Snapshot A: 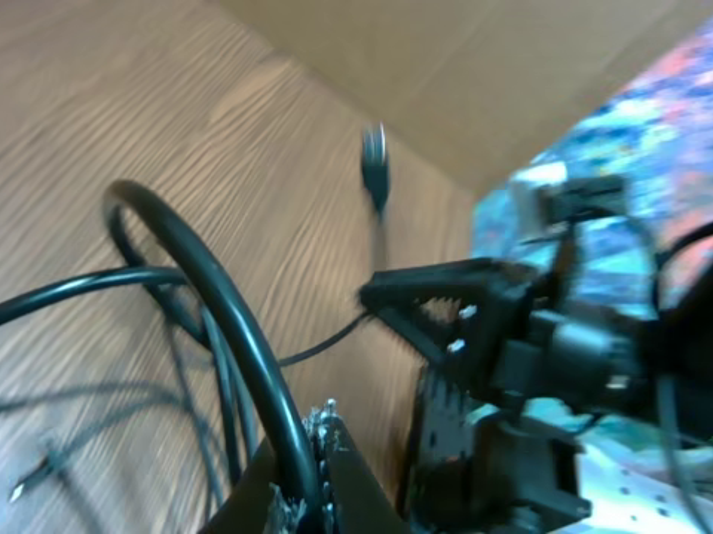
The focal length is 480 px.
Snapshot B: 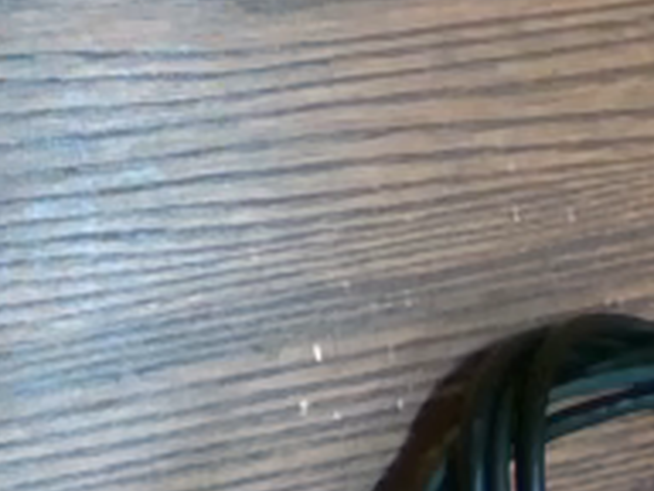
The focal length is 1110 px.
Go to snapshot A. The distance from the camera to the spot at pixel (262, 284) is 20.1 inches.
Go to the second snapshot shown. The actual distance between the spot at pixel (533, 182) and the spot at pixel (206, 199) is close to 2.9 inches.
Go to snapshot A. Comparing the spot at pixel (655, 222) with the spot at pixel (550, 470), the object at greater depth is the spot at pixel (655, 222).
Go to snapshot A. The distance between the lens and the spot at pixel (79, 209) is 17.0 inches.
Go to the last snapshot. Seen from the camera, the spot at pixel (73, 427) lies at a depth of 8.0 inches.
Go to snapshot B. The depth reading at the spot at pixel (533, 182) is 9.7 inches.
